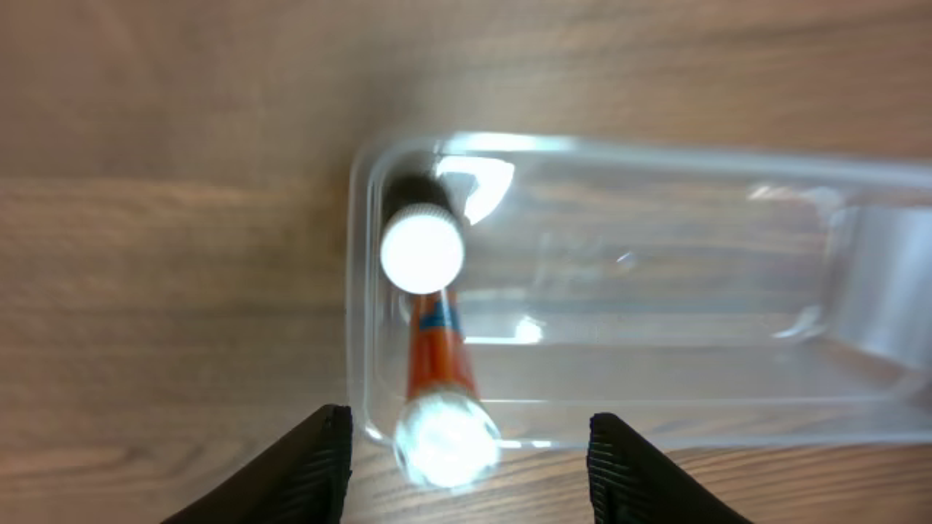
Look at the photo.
From this photo, how wide is the white cap @ (423, 237)?

about 2.9 cm

Camera-to-white cap @ (423, 237) range?

about 16.4 cm

